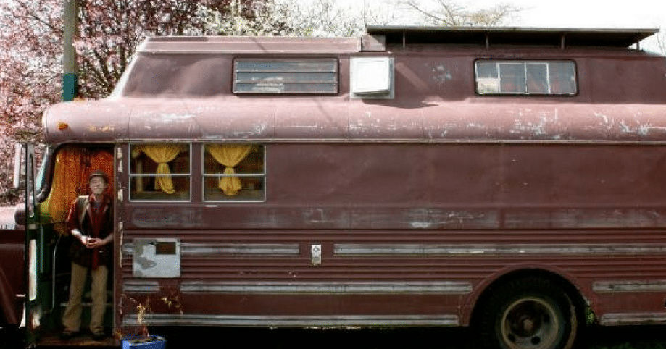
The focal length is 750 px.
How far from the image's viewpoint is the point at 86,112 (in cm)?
726

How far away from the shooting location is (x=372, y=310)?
7179 millimetres

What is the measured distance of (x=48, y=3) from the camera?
540 inches

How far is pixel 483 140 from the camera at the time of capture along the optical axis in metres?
7.19

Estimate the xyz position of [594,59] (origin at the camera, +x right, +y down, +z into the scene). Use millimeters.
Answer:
(2669, -1172, 7566)

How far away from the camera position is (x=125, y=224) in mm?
7248

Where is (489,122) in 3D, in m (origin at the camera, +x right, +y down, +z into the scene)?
(1.52, -0.51, 7.24)

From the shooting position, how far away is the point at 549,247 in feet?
23.6

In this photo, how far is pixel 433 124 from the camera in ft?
23.7

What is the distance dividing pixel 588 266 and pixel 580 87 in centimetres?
181

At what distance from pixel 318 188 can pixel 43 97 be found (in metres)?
8.29

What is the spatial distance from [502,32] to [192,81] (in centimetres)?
316

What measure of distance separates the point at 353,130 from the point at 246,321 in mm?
2093

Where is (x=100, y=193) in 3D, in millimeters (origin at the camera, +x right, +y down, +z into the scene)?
(-2298, 190, 7495)

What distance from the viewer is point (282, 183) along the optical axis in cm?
722

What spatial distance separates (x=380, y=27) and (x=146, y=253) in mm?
3162

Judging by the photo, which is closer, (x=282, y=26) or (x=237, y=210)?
(x=237, y=210)

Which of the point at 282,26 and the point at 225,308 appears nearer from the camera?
the point at 225,308

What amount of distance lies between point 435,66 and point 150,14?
7290 millimetres

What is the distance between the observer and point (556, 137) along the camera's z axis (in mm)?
7192
